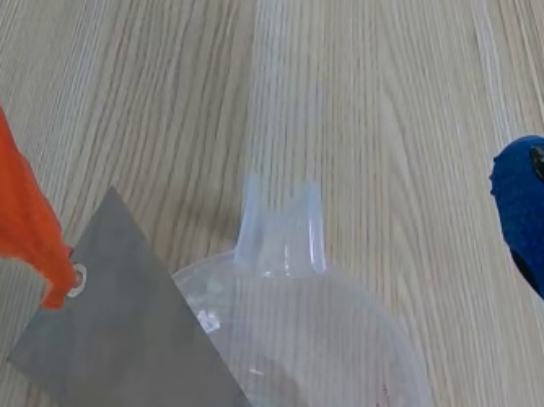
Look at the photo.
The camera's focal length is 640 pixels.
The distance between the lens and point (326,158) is 13.1 in.
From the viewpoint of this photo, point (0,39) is 13.3 in away.
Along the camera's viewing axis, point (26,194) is 4.3 in out.
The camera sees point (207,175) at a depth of 12.5 in.
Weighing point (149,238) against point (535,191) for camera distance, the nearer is point (535,191).
